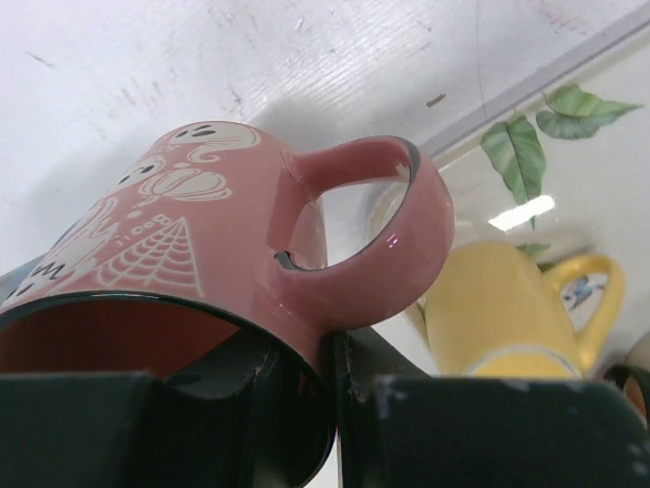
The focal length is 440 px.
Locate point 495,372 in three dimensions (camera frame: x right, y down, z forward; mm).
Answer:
(79, 59, 199)

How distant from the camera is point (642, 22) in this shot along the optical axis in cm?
23.6

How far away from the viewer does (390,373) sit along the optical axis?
77mm

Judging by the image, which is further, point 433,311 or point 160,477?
point 433,311

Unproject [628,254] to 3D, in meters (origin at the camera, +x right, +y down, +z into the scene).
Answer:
(0.195, 0.007, 0.274)

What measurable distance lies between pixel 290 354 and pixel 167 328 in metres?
0.072

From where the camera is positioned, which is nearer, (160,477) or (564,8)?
(160,477)

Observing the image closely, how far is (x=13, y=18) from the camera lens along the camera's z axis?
0.279m

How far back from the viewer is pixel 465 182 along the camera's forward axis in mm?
274

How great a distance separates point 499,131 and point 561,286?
10.3cm

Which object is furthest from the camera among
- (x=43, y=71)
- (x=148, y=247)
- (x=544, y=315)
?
(x=43, y=71)

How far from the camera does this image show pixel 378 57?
0.855 ft

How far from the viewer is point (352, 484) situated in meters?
0.067

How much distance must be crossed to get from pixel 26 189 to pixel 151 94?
0.125 metres

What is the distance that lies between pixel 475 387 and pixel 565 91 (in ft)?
0.886

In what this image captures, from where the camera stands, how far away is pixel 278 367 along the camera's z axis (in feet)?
0.296

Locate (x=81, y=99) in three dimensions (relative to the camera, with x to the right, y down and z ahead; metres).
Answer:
(-0.163, -0.097, 0.292)

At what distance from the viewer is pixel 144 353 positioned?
14.5cm

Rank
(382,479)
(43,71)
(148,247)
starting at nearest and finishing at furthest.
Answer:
1. (382,479)
2. (148,247)
3. (43,71)

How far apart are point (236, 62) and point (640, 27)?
23.2 cm

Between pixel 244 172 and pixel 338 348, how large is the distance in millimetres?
60

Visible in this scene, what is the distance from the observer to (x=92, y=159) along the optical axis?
0.305 m

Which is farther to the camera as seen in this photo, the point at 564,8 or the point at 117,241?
the point at 564,8
